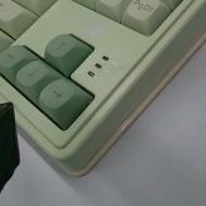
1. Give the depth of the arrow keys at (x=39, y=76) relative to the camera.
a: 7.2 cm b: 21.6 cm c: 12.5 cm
c
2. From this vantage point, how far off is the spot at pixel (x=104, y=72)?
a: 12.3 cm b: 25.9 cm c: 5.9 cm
a
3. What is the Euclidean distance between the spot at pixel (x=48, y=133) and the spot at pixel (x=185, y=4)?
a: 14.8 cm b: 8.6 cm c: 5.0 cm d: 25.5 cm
b
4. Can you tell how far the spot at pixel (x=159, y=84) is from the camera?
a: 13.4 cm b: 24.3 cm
a
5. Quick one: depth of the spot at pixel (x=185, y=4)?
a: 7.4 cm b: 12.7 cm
b
